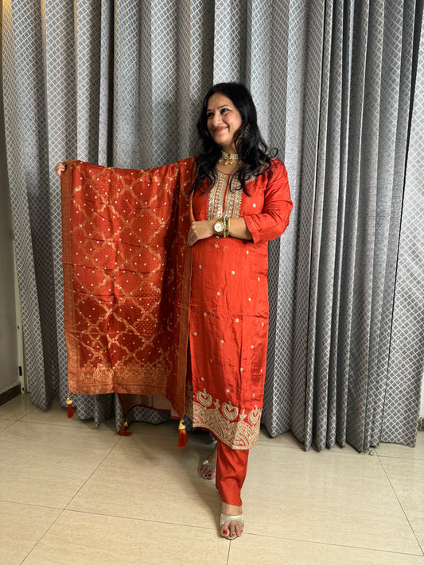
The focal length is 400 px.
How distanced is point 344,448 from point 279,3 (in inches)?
84.7

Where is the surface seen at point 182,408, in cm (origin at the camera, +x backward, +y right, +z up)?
(-164, -12, -51)

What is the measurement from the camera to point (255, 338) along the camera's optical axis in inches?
59.2

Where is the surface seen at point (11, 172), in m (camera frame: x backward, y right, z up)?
(-2.14, -1.07, 0.59)

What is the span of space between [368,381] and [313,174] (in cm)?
104

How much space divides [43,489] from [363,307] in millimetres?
1623

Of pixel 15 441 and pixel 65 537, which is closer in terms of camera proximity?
pixel 65 537

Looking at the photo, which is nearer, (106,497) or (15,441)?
(106,497)

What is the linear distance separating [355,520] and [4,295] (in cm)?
219

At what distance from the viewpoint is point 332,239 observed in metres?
1.88

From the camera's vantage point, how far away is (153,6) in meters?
1.89

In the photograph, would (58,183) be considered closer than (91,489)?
No

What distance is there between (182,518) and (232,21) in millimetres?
2176

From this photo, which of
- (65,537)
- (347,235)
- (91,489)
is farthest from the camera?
(347,235)

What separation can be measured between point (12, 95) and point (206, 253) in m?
1.45

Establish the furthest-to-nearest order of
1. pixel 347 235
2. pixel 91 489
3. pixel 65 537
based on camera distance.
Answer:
1. pixel 347 235
2. pixel 91 489
3. pixel 65 537

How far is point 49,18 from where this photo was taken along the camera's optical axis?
6.58 feet

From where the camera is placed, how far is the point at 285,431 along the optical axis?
2.15m

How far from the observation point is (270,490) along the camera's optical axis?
1.68 meters

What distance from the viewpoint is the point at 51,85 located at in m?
2.04

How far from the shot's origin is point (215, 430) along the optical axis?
157 centimetres

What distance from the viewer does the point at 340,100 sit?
181 centimetres

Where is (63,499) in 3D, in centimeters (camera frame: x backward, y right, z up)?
(-157, -58, -85)
